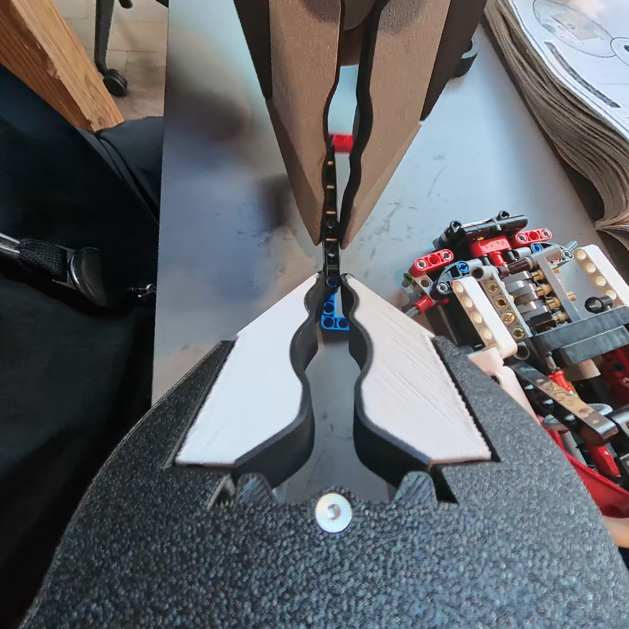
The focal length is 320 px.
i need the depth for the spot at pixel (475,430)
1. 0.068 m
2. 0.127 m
1
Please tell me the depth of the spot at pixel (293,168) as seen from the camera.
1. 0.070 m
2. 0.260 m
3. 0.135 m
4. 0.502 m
3
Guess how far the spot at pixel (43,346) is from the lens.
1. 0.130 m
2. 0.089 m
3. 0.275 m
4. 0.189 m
1
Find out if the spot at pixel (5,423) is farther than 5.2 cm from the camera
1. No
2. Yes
2
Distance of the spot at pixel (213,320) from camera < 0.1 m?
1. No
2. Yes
1
